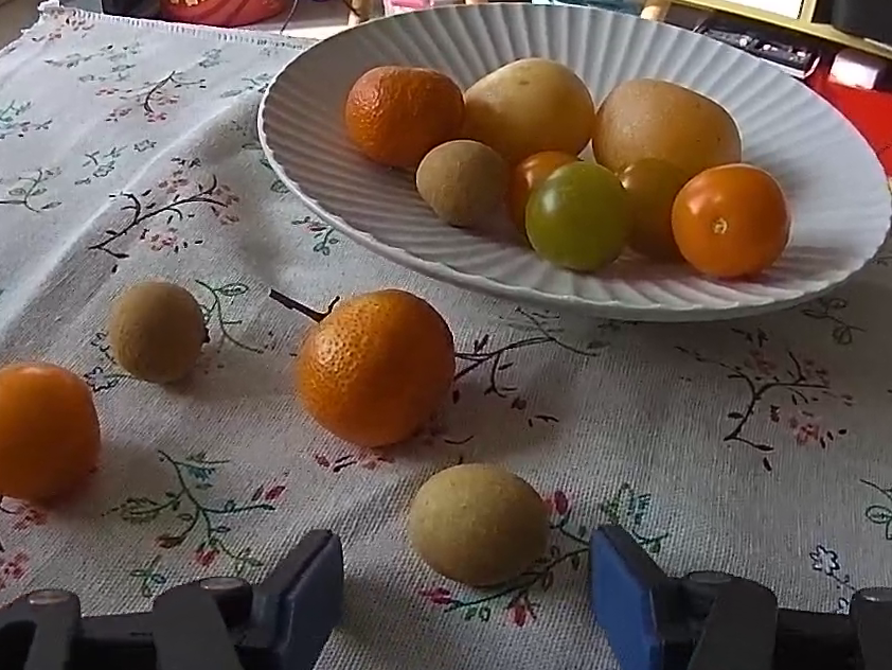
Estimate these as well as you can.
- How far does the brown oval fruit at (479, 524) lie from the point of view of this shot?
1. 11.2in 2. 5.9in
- 2
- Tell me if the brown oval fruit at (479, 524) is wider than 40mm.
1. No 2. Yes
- 1
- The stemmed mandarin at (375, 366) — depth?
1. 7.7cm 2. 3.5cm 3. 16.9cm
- 3
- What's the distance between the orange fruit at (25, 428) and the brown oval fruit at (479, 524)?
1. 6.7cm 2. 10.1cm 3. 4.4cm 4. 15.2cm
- 2
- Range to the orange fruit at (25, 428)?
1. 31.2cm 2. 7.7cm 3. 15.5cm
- 3
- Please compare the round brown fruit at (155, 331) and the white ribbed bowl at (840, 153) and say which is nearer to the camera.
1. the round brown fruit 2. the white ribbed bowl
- 1
